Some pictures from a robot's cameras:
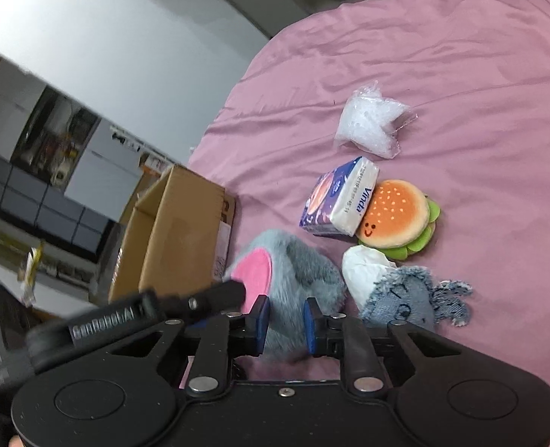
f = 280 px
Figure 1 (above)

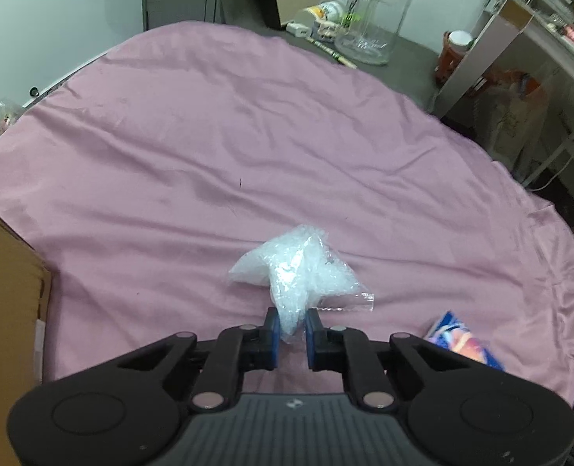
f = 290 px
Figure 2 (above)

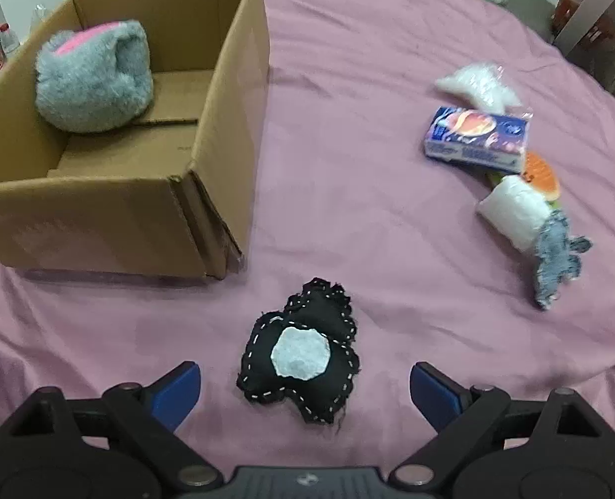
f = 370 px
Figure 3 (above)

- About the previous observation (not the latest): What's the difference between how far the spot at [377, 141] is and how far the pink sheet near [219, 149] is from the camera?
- About 3.8 cm further away.
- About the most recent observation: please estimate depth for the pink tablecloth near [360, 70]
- Looks like 28.9 cm.
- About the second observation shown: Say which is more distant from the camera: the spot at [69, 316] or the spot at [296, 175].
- The spot at [296, 175] is the farther one.
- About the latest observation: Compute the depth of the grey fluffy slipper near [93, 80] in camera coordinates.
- It's about 18.1 cm away.
